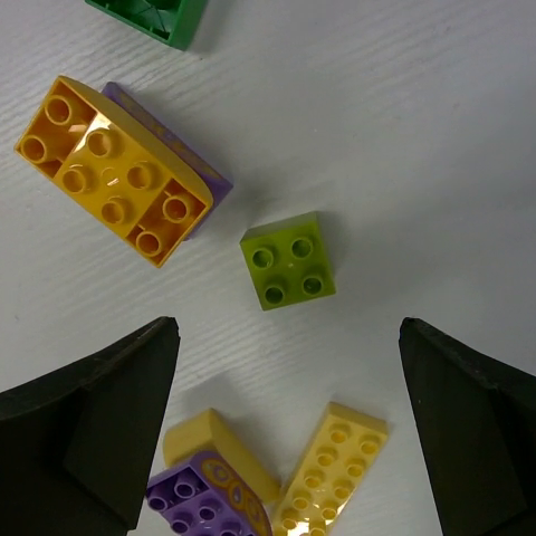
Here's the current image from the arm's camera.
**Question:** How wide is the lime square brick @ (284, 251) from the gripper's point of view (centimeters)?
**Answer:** Roughly 3.1 cm

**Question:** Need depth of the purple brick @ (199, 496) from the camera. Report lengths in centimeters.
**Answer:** Roughly 19.5 cm

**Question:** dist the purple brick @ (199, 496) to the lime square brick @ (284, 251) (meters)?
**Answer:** Roughly 0.117 m

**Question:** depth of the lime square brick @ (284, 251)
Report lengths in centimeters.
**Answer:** Roughly 17.4 cm

